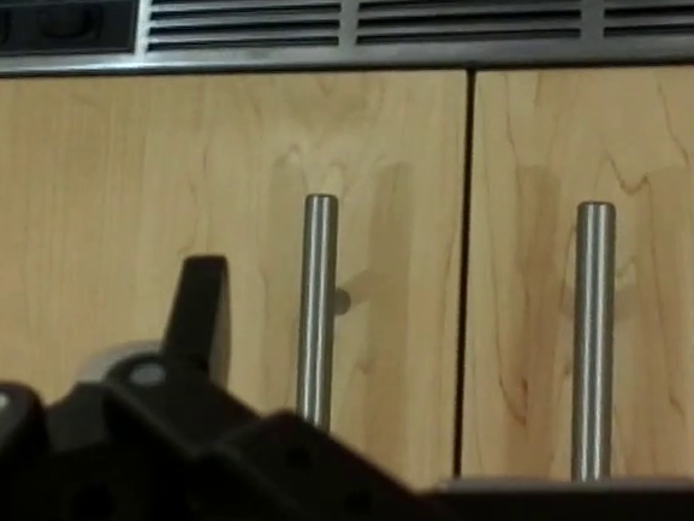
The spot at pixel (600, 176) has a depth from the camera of three hundred seventeen millimetres.
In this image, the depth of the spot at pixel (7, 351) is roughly three hundred seventy-one millimetres.
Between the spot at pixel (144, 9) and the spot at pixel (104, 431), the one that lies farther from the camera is the spot at pixel (144, 9).
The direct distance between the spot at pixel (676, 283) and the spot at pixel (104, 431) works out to two hundred forty-four millimetres.
